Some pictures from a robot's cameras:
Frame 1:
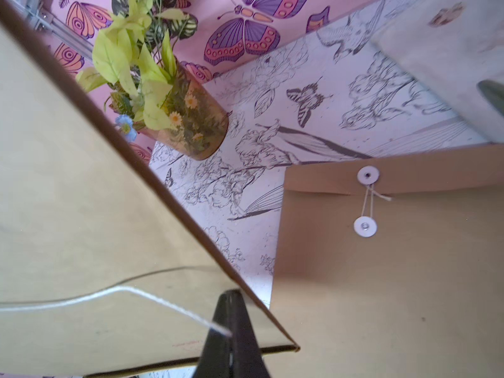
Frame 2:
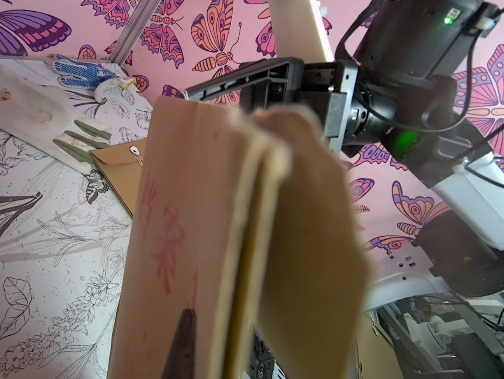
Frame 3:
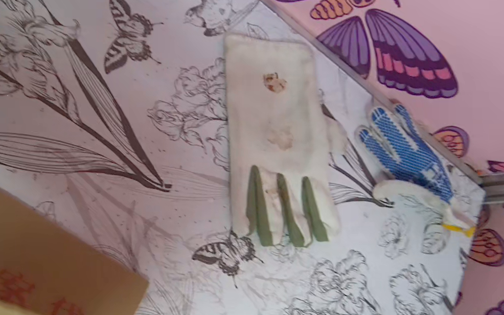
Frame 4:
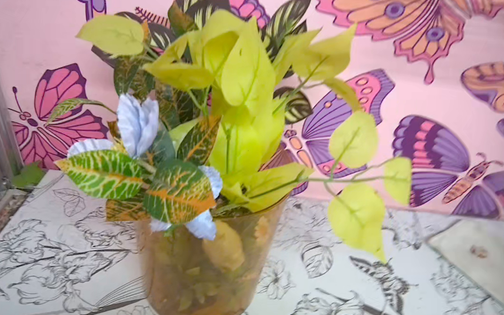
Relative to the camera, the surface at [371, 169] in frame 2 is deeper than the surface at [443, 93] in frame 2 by 0.511 metres.
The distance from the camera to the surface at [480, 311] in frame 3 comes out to 0.582 metres.
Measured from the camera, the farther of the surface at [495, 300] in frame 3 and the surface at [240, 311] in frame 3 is the surface at [495, 300] in frame 3.
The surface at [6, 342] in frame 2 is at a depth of 0.254 metres.
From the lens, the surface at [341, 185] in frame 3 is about 0.508 metres away.
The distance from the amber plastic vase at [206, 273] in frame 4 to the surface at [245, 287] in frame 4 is 0.063 metres.
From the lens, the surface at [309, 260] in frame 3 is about 0.463 metres away.
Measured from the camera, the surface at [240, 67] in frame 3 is 0.458 metres away.
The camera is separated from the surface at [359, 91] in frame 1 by 0.349 metres.
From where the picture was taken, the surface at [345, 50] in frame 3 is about 0.561 metres away.
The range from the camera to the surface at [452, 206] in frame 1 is 0.251 metres.
